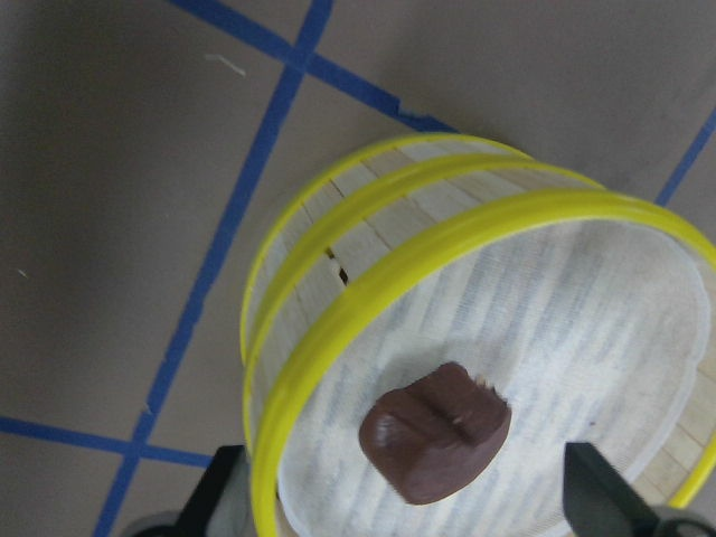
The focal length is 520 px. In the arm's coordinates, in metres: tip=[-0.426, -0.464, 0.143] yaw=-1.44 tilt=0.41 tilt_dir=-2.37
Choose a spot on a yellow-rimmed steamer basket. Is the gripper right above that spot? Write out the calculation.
Yellow-rimmed steamer basket: at (433, 251)
Going straight down, the gripper lands at: (353, 349)
Error right in the image: about 0.019 m
Error up in the image: about 0.055 m
Image right, in the arm's axes = (cos(yaw), sin(yaw)) = (cos(-1.44), sin(-1.44)) = (0.130, -0.991)
Image up, in the arm's axes = (-sin(yaw), cos(yaw)) = (0.991, 0.130)
Move = error right * image right + error up * image up = 0.019 * (0.130, -0.991) + 0.055 * (0.991, 0.130) = (0.057, -0.012) m
Target = tip + move = (-0.426, -0.464) + (0.057, -0.012) = (-0.369, -0.476) m
Length of the move = sqrt(0.057^2 + (-0.012)^2) = 0.058 m
Lined up (within 0.02 m)? 0.058 >= 0.02, so no
